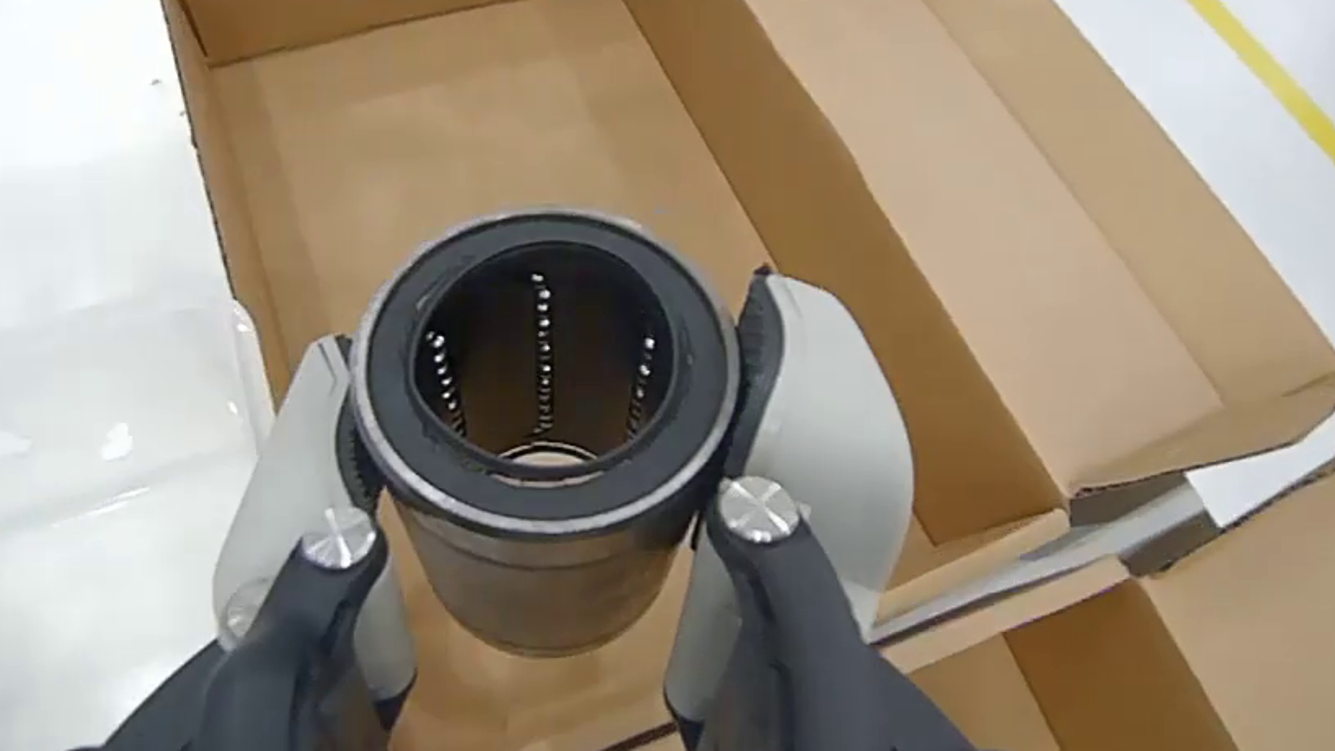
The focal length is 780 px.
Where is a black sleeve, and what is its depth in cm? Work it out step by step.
Pixel: (539, 503)
Edge pixels: (395, 498), (736, 345)
Size in pixels = sqrt((736 - 395)^2 + (498 - 345)^2) = 374 px
True size: about 5.1 cm
Depth = focal length * true size / size in pixels = 780 * 5.1 / 374 = 10.6 cm
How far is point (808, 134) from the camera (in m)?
0.292
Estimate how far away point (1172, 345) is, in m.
0.357
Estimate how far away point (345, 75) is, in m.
0.353
